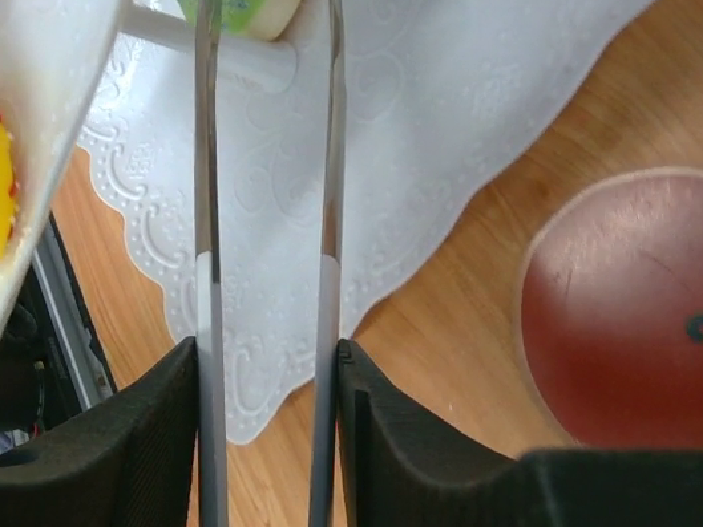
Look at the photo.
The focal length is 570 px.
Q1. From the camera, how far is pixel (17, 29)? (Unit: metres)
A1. It's 0.139 m away.

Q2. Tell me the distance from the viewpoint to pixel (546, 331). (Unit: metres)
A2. 0.190 m, roughly.

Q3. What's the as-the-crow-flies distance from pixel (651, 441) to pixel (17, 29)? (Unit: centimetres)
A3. Roughly 20.8 cm.

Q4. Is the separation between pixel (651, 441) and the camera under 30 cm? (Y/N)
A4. Y

